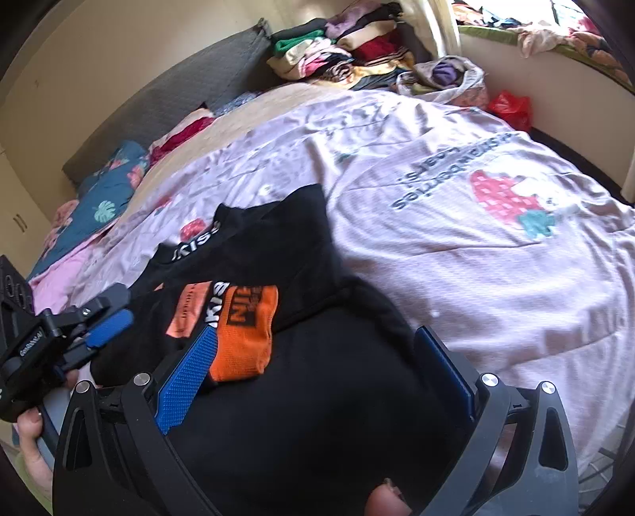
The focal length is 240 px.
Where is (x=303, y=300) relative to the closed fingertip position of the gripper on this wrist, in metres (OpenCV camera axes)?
(-0.011, -0.003, 0.073)

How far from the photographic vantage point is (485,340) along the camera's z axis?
0.125m

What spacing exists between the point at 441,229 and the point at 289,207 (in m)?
0.170

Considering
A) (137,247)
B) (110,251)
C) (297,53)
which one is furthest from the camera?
(297,53)

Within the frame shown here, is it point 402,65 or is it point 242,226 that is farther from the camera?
point 402,65

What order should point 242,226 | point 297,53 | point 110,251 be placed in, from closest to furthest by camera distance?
point 242,226 → point 110,251 → point 297,53

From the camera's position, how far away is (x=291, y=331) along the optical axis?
0.191 m

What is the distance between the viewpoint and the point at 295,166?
1.277 feet

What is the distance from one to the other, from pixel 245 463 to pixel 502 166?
0.401 metres

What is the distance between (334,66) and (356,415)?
5.276 feet

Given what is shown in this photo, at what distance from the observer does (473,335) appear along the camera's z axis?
5.26 inches

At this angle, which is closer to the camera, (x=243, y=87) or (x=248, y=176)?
(x=248, y=176)

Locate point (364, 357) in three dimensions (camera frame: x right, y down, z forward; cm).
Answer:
(3.3, 6.4, 15.1)

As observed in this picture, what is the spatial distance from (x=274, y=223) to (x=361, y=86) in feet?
4.738

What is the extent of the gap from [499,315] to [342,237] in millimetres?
164

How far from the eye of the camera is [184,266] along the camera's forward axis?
0.974ft

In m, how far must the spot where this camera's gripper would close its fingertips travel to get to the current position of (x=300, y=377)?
0.054

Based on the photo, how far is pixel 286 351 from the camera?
0.588ft

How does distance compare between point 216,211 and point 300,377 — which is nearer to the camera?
point 300,377

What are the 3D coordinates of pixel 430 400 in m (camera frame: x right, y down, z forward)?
(0.067, 0.082, 0.114)

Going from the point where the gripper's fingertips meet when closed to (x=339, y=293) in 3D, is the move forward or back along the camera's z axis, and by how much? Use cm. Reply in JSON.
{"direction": "forward", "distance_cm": 6.2}

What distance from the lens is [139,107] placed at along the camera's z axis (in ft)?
4.157

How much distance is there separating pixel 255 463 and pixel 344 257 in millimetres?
187

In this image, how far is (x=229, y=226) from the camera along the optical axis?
1.049 ft

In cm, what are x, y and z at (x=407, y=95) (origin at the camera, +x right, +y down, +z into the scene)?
(51.9, -92.6, 106.6)

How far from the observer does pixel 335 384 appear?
0.144m

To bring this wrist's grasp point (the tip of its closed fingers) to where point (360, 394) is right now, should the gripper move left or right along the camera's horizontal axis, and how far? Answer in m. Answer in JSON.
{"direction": "right", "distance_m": 0.027}
